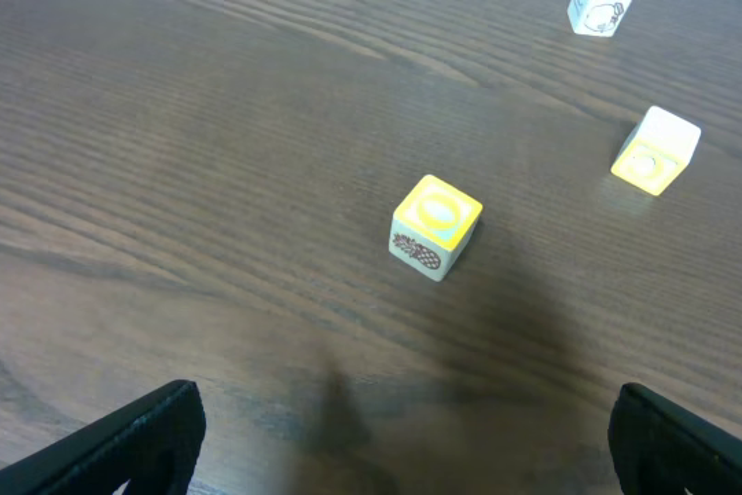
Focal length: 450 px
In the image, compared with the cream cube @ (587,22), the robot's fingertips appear lower.
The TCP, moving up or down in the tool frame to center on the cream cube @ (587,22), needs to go 0.078 m up.
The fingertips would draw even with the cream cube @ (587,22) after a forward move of 0.285 m.
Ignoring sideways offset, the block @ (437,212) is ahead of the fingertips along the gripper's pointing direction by 0.108 m.
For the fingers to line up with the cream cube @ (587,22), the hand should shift 0.132 m right.
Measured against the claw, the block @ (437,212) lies right.
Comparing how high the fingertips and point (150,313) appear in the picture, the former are lower.
